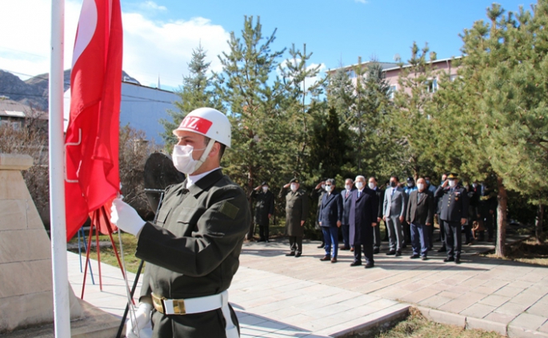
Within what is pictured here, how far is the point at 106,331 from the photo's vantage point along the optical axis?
12.9 ft

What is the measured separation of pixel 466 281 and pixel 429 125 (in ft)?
24.6

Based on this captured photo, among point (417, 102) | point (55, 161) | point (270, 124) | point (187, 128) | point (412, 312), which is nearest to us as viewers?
point (55, 161)

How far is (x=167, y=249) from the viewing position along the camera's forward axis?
198 centimetres

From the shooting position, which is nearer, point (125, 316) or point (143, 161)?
point (125, 316)

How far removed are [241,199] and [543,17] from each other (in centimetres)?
868

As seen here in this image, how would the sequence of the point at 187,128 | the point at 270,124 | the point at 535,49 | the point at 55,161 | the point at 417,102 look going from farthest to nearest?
the point at 417,102
the point at 270,124
the point at 535,49
the point at 187,128
the point at 55,161

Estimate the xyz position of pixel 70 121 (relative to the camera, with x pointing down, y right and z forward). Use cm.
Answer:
(-26, -111, 225)

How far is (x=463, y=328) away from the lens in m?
5.55

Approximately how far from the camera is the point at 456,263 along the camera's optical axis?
9484 millimetres

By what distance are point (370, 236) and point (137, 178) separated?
37.5 feet

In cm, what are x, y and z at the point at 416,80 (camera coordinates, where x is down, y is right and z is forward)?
(-367, 588, 1712)

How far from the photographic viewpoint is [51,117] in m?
2.06

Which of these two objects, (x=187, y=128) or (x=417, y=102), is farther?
(x=417, y=102)

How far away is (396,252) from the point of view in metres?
10.6

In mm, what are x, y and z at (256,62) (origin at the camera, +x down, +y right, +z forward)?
(-3419, -566, 13320)

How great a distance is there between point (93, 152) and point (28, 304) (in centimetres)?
243

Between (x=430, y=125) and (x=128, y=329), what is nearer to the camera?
(x=128, y=329)

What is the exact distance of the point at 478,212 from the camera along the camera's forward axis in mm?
13633

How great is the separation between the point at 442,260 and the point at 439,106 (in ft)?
23.1

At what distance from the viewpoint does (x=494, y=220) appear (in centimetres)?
1497

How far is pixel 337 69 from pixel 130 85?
15732mm

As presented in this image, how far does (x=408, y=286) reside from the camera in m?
7.43
